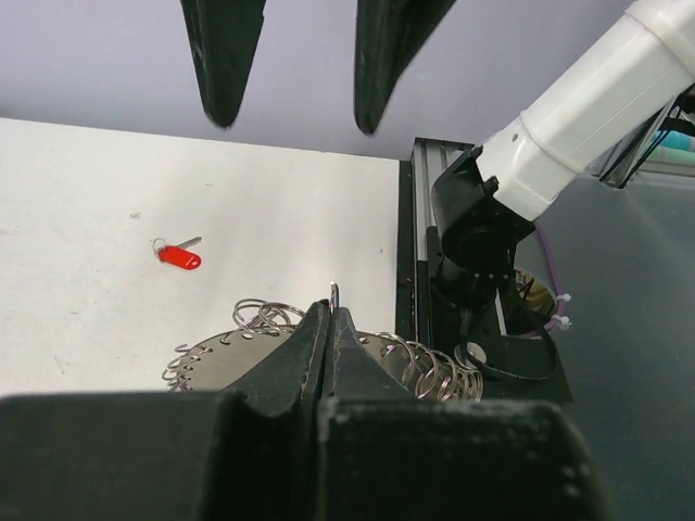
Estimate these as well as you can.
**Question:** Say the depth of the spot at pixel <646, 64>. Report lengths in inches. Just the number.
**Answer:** 10.2

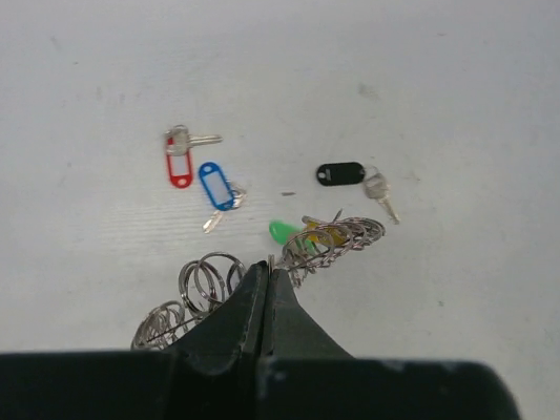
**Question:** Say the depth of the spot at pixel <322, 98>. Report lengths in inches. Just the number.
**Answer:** 16.0

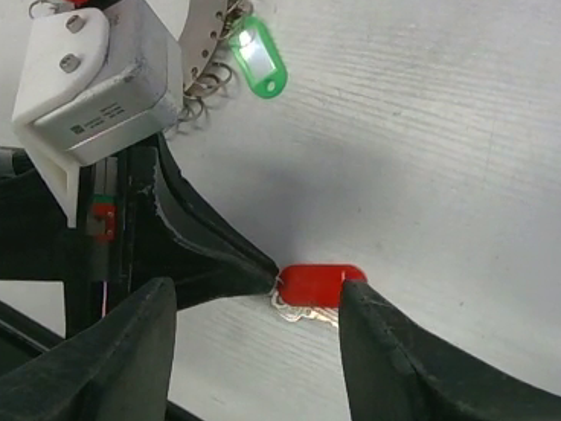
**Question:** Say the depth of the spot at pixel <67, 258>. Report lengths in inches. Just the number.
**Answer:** 8.7

